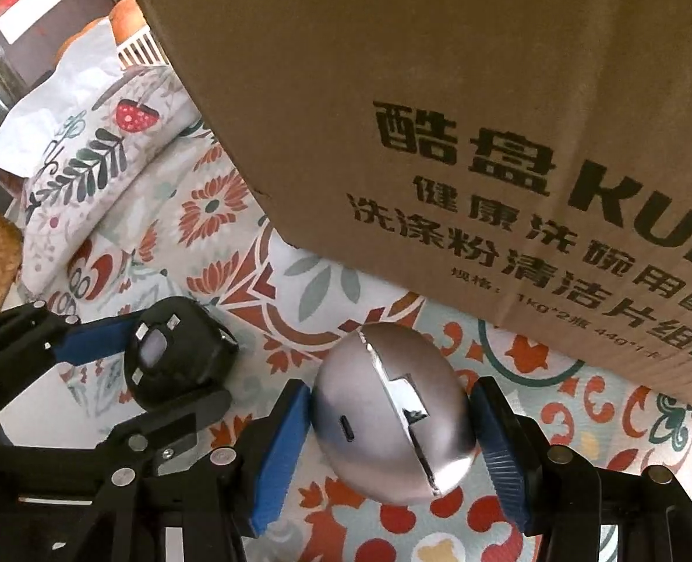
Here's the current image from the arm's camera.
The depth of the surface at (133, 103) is 8.3 inches.
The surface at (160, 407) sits 4.5 inches from the camera.
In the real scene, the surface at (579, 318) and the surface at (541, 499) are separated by 2.0 inches, point to point.
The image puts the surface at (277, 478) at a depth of 3.2 inches.
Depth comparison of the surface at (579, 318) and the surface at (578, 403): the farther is the surface at (578, 403).
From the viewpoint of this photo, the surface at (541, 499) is 2.3 inches away.
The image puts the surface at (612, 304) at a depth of 2.7 inches.
